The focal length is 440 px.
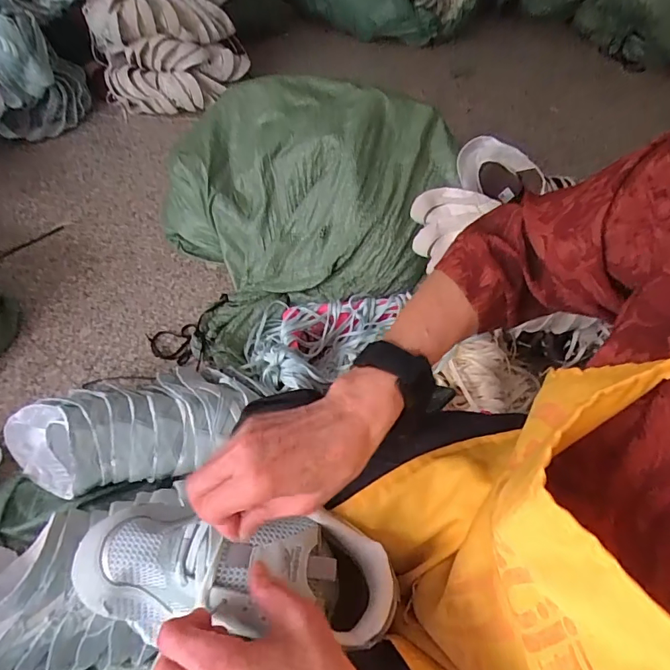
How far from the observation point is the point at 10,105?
139.7 cm

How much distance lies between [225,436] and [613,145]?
1.524m

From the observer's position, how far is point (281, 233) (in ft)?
3.082

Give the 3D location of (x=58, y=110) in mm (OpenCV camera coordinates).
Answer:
(-932, -758, 1477)

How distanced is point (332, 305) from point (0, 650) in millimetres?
686

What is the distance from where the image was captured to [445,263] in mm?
359

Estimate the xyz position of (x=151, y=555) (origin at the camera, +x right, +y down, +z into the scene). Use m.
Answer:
(-0.140, 0.168, 0.335)

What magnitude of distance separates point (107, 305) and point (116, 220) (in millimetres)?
303

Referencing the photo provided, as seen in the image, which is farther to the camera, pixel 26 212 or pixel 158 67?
pixel 158 67

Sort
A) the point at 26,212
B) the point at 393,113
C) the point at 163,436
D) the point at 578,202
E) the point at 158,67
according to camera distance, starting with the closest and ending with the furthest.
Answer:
the point at 578,202 < the point at 163,436 < the point at 393,113 < the point at 26,212 < the point at 158,67

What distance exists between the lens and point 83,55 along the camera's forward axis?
165.5 centimetres

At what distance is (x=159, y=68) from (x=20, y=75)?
446mm

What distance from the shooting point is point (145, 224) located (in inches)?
45.45

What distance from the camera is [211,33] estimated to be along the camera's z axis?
1.374 metres

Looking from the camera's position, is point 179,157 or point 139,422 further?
point 179,157

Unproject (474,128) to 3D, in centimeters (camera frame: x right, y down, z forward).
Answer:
(46.0, -68.3, 144.5)

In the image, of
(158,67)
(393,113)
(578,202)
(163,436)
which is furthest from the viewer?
(158,67)

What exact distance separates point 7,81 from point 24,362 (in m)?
1.034

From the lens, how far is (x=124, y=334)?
0.971 m

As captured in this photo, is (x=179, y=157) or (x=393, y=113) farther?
(x=179, y=157)

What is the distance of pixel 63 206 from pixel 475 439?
130.3cm

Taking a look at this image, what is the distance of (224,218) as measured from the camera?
38.10 inches

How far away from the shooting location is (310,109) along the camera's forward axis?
0.812m
